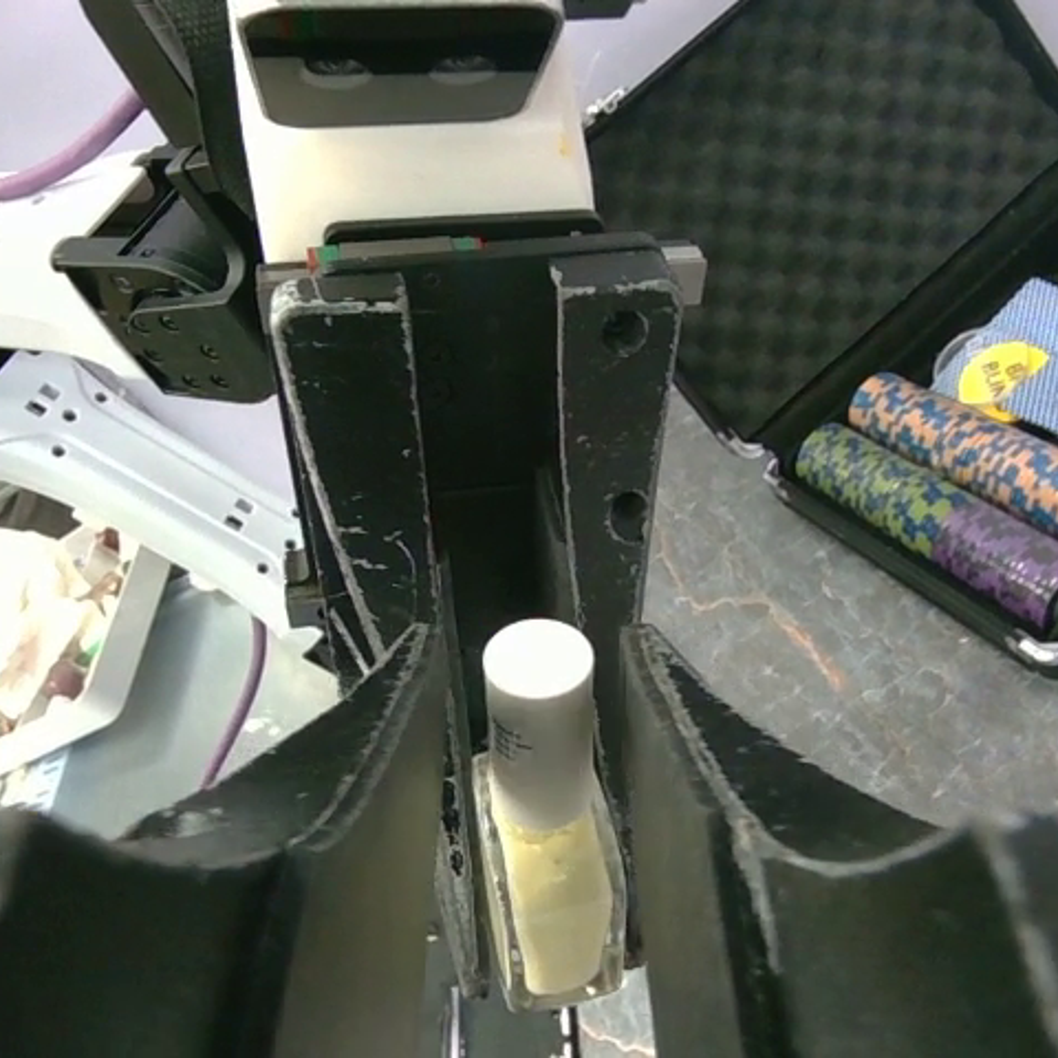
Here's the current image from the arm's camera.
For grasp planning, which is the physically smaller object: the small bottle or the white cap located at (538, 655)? white cap
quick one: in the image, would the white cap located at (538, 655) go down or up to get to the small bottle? down
